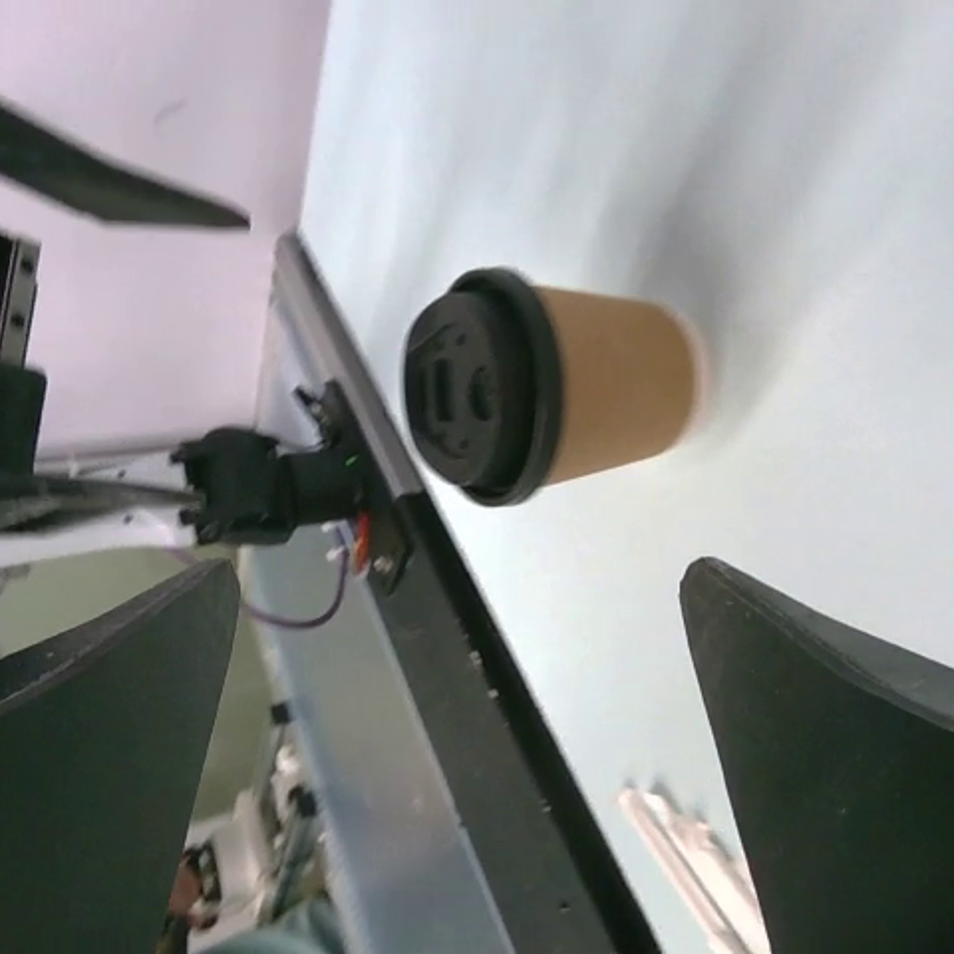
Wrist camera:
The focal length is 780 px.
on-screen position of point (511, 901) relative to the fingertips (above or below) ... below
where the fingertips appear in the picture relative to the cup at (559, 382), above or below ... below
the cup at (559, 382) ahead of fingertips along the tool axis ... 10.8cm
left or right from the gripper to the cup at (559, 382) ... right
